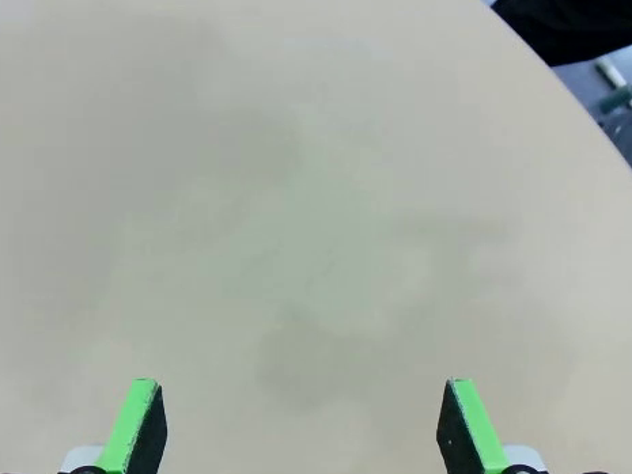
**Along the viewing direction, how far away is the spot at pixel x=258, y=394?**
280mm

**Along the viewing direction, how far away is the spot at pixel x=291, y=222?**
300mm

**Along the viewing direction, how far away is the spot at pixel x=339, y=281?**
300mm

**Along the viewing direction, how far away is the spot at pixel x=195, y=122?**
298mm

**Along the viewing direction, how far away is the spot at pixel x=489, y=352?**
314mm

**Along the viewing direction, how far away is the spot at pixel x=507, y=336?**
319mm

**Please report the distance between the lens and the spot at pixel x=260, y=352.**
284mm

